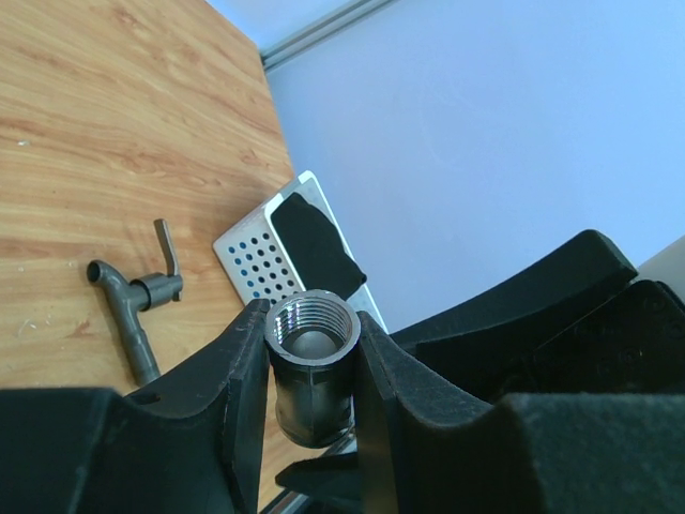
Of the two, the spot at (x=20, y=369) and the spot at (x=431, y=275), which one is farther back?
spot at (x=431, y=275)
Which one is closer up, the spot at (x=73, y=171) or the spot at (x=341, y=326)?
spot at (x=341, y=326)
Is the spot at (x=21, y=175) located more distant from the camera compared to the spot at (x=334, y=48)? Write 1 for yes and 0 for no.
0
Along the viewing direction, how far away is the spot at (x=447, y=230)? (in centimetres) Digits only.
82.2
